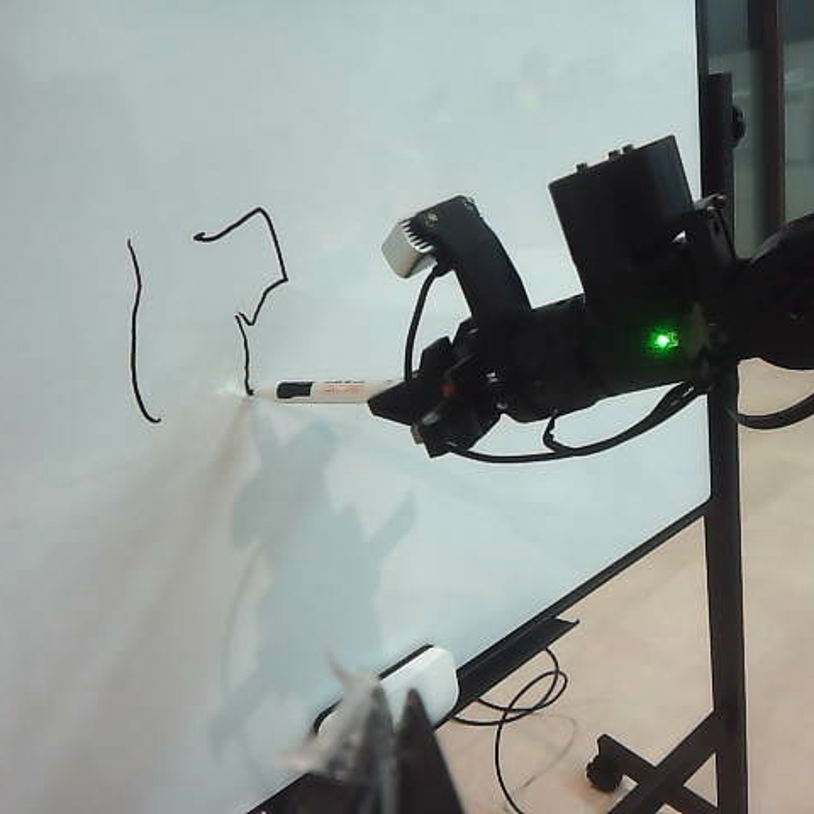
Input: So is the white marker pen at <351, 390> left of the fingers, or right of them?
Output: Left.
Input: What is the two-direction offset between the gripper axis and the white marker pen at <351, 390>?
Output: Move 7.1 cm to the left and 15.8 cm down.
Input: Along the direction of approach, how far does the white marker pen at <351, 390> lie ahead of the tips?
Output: 38.8 cm along the approach axis.
